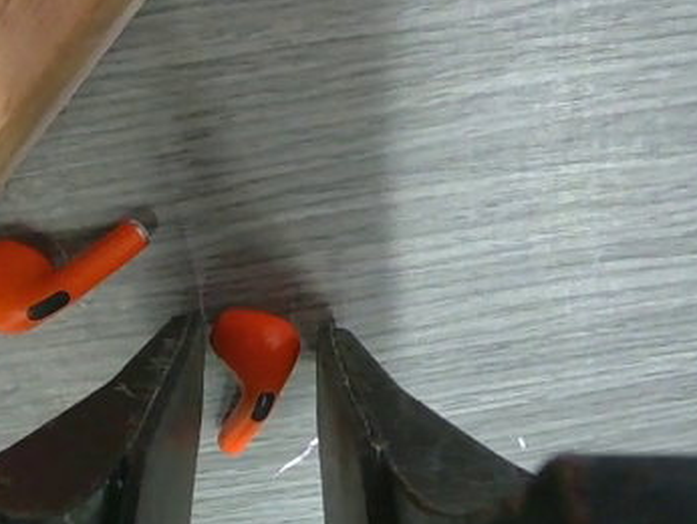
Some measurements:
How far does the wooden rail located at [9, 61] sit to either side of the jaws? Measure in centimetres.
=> 2.3 centimetres left
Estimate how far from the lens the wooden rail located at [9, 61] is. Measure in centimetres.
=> 7.8 centimetres
